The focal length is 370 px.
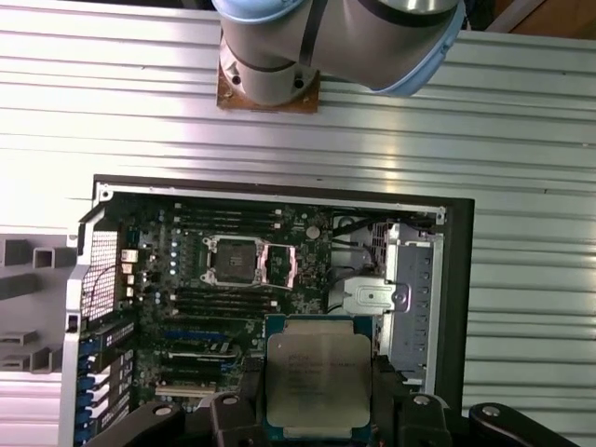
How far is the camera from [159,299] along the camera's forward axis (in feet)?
1.815

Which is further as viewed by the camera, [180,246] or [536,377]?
[536,377]

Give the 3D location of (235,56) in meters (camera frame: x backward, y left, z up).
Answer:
(-0.486, 0.081, 0.226)

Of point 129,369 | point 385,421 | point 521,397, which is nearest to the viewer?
point 385,421

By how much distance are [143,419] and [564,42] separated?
0.796m

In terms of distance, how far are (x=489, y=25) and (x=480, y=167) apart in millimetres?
1289

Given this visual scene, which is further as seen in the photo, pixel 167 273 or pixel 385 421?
pixel 167 273

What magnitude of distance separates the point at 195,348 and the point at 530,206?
0.581m

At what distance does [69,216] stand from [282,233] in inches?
13.18

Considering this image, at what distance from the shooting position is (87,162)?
575 millimetres

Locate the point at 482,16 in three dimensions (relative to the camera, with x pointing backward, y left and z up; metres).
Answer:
(-1.530, -0.781, 0.885)

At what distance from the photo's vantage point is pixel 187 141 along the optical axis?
1.912 feet

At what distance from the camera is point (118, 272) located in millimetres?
523

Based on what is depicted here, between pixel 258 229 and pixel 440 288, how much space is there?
0.271 metres

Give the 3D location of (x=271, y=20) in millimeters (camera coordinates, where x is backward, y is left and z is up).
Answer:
(-370, 25, 209)

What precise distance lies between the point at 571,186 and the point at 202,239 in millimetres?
607

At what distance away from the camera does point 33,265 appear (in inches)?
20.69

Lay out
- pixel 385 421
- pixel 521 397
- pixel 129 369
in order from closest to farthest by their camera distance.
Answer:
pixel 385 421
pixel 129 369
pixel 521 397

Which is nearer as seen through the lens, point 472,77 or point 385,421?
point 385,421

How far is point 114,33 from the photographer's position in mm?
580

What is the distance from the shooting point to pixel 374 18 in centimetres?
34.6

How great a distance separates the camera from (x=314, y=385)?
150 mm

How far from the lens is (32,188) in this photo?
0.570m
